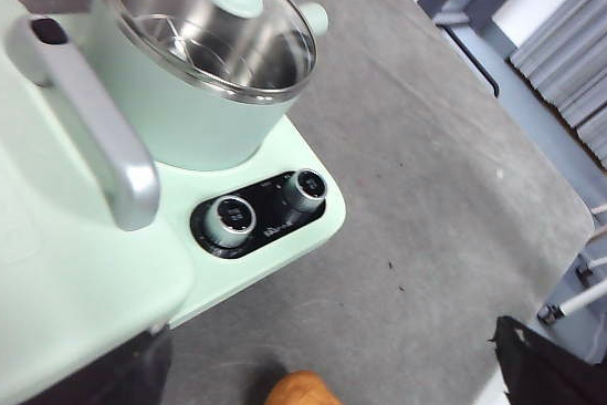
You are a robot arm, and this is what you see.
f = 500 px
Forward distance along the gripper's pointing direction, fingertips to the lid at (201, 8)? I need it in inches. 10.3
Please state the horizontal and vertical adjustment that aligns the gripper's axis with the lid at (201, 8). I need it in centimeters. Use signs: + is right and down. [-9.1, -8.2]
